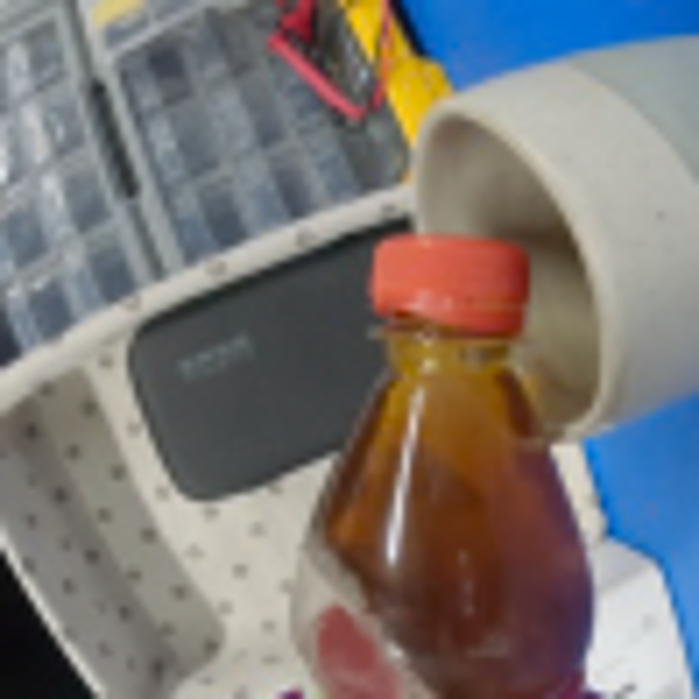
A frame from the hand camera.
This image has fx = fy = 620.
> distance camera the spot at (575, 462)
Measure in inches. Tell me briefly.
Roughly 14.3 inches.
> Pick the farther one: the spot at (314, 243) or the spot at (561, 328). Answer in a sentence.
The spot at (314, 243) is the more distant one.
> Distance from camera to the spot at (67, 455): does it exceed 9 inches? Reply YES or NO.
YES
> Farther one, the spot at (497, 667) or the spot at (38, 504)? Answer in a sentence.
I think the spot at (38, 504).
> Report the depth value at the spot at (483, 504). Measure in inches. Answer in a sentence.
It's roughly 3.4 inches from the lens.
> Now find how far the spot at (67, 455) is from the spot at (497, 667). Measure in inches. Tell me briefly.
Around 14.6 inches, point to point.
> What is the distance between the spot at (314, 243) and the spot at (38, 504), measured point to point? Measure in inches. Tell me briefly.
Straight line: 9.4 inches.
